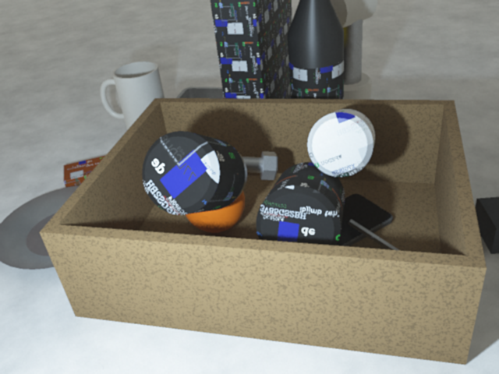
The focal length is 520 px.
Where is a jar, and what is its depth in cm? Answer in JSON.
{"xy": [192, 173], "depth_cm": 49.7}
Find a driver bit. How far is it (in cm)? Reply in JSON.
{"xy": [371, 235], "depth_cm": 60.3}
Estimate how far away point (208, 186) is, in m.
0.492
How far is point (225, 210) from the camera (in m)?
0.616
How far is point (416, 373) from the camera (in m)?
0.469
